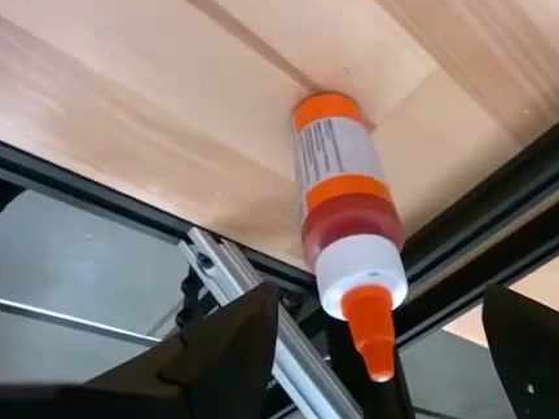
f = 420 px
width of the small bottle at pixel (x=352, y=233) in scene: 3.3 centimetres
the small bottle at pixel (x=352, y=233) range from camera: 13.4 centimetres
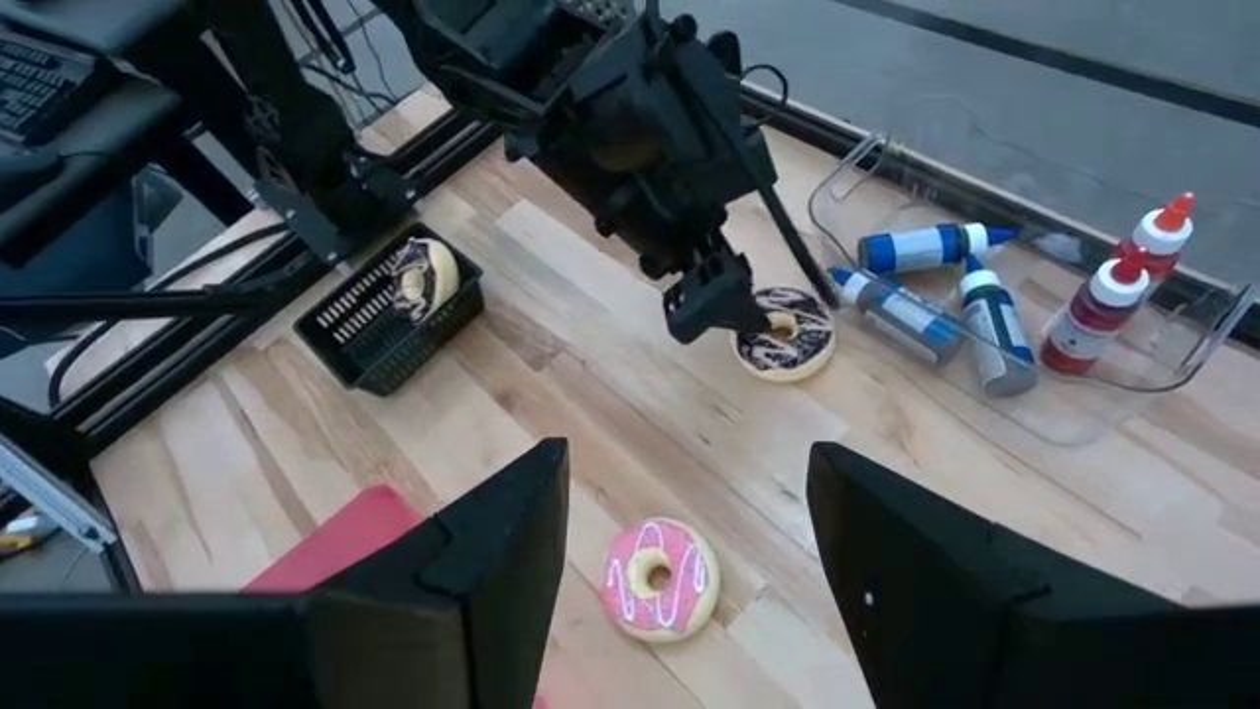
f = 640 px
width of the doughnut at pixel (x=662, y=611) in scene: 7.7 centimetres
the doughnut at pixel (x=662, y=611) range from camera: 41.9 centimetres
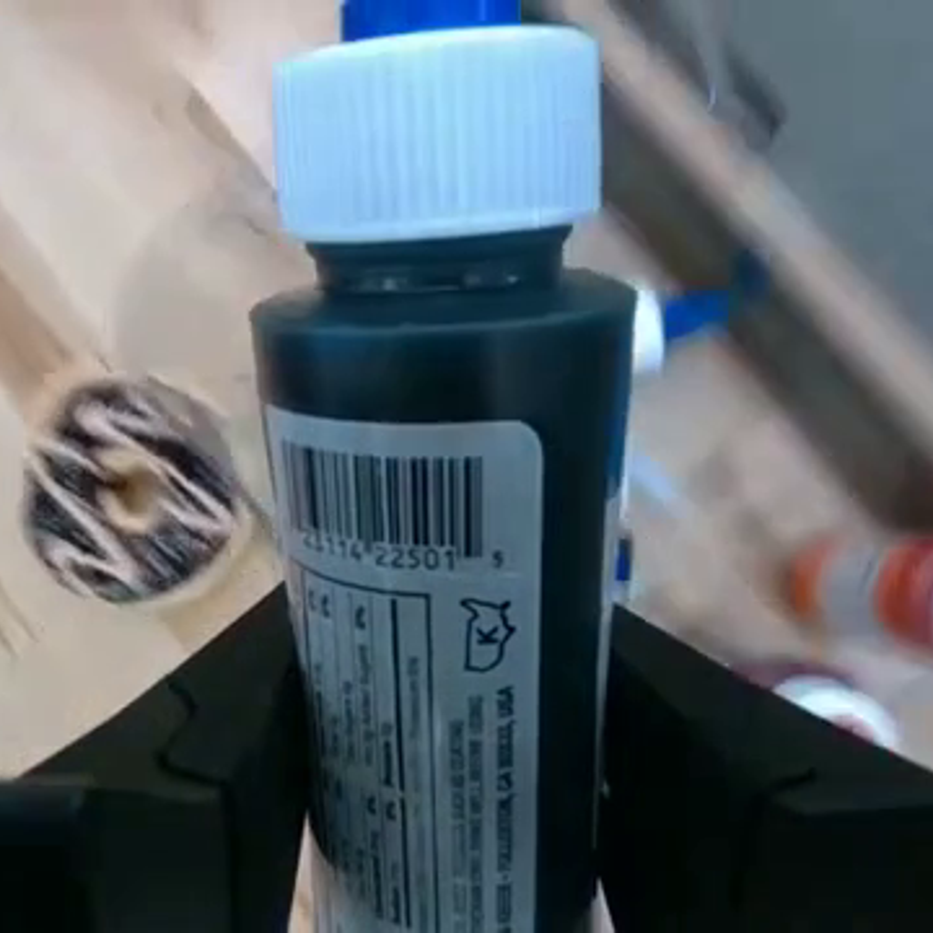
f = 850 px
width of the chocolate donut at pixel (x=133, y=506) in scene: 7.3 centimetres
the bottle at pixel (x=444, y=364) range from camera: 6.2 centimetres
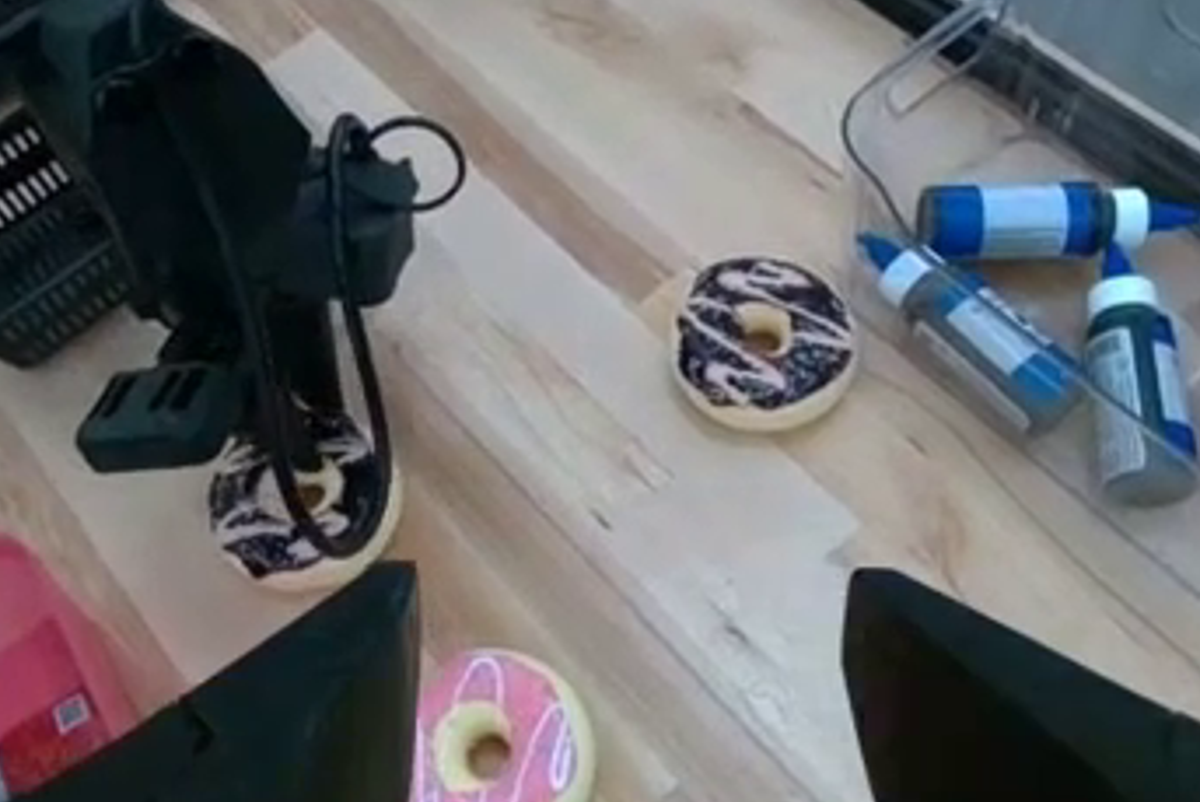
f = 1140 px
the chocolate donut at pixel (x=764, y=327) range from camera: 51.3 centimetres
